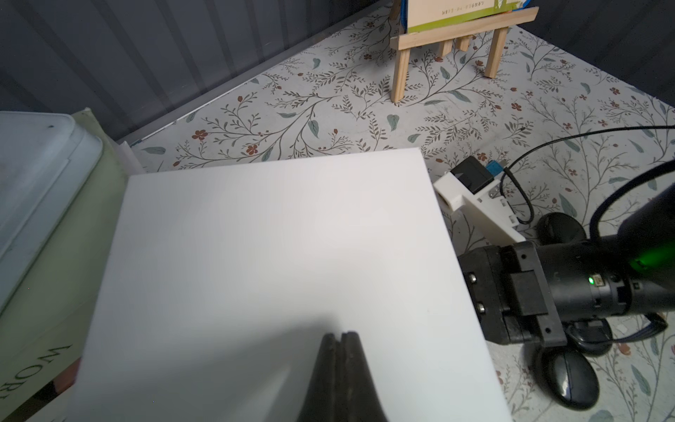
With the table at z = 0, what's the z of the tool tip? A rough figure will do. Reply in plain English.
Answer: The drop is 149 millimetres.
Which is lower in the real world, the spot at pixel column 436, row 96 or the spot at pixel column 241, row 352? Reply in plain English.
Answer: It's the spot at pixel column 436, row 96.
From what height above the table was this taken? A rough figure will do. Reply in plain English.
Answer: The camera is at 256 millimetres.
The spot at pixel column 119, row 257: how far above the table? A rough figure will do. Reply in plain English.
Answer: Its height is 145 millimetres.
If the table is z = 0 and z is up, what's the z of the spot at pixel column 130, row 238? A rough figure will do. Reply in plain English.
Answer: It's 145 millimetres up.
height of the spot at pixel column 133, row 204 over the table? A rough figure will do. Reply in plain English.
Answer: Its height is 145 millimetres.
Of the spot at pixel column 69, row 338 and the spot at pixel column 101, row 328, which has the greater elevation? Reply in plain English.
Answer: The spot at pixel column 101, row 328 is higher.
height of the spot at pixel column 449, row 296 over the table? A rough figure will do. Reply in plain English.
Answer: Its height is 146 millimetres.
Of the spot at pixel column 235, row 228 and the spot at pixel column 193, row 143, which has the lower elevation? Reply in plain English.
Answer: It's the spot at pixel column 193, row 143.
